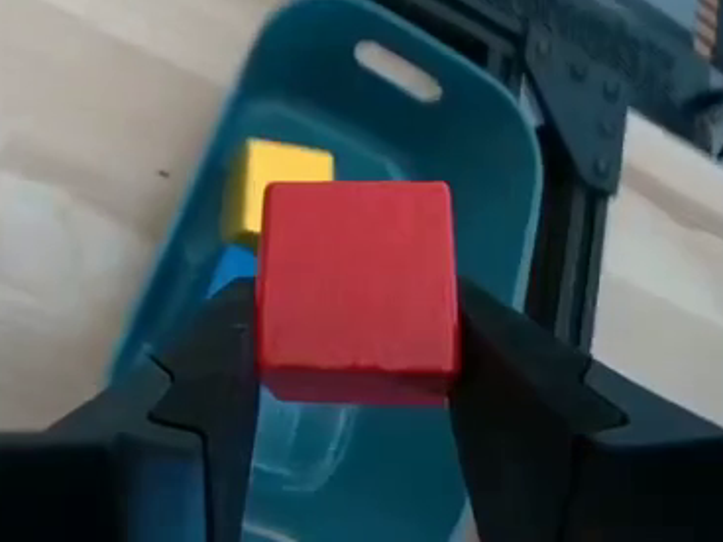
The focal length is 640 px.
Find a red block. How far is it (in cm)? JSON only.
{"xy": [356, 326], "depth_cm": 8.9}
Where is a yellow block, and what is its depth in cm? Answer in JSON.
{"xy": [270, 160], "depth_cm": 20.2}
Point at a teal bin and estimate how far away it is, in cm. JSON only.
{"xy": [356, 480], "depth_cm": 20.0}
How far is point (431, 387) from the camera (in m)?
0.091
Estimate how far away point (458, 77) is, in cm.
21.3
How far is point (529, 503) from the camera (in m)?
0.070
